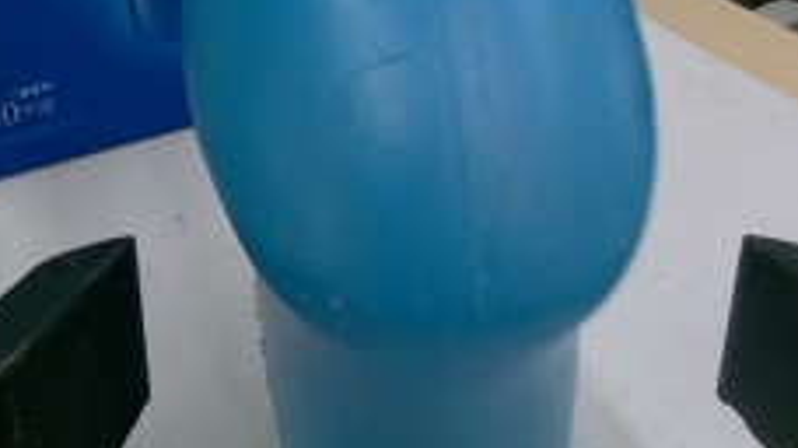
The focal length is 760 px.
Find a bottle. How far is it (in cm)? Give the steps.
Location: (418, 64)
Endpoints: (243, 238), (635, 238)
Apparent size = 635 - 243 = 392 px
Actual size ≈ 3.8 cm
Distance = focal length · actual size / apparent size = 760 · 3.8 / 392 = 7.4 cm
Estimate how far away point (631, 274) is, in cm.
27.2
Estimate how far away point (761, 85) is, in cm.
36.6
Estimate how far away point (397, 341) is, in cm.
7.3
